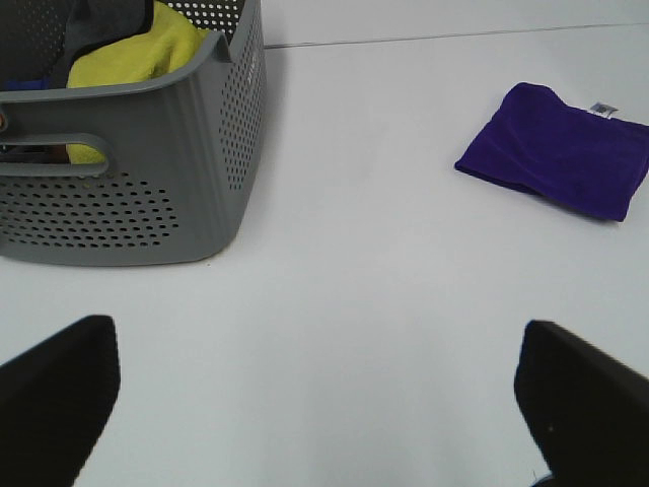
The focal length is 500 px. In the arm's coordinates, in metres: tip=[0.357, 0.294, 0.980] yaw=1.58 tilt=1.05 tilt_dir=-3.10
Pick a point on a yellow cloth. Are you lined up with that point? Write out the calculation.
Yellow cloth: at (142, 52)
Spot straight below the gripper: below the picture
Error right in the picture ≈ -0.158 m
Error up in the picture ≈ 0.334 m
Picture right, in the arm's axes = (cos(yaw), sin(yaw)) = (cos(1.58), sin(1.58)) = (-0.009, 1.000)
Picture up, in the arm's axes = (-sin(yaw), cos(yaw)) = (-1.000, -0.009)
Move = error right × picture right + error up × picture up = -0.158 × (-0.009, 1.000) + 0.334 × (-1.000, -0.009) = (-0.333, -0.161) m
New position = tip + move = (0.357, 0.294) + (-0.333, -0.161) = (0.024, 0.133) m
Distance to move = √((-0.333)² + (-0.161)²) = 0.370 m
Lined up (within 0.02 m)? 0.370 ≥ 0.02, so no
